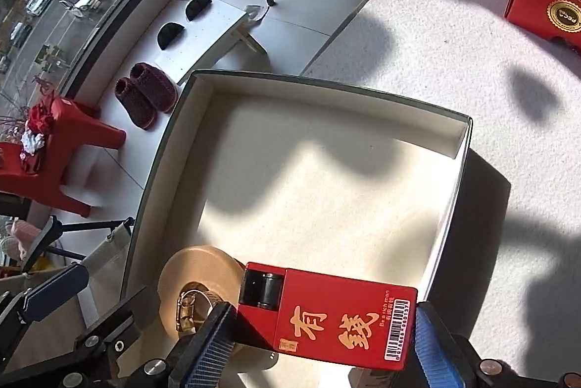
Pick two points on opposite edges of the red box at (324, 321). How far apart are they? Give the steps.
Physical size ≈ 3.2 cm
Edge pixels: (318, 361), (332, 275)
Size in pixels = √((332 − 318)² + (361 − 275)²) = 87 px
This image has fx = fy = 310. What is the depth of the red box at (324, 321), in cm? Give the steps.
Depth = focal length × physical size ÷ size in pixels = 310 × 3.2 ÷ 87 = 11.4 cm
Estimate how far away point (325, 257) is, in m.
0.20
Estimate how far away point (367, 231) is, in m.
0.19
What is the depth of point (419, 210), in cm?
18.6
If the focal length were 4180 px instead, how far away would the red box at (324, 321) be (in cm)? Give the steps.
Depth = focal length × physical size ÷ size in pixels = 4180 × 3.2 ÷ 87 = 153.7 cm
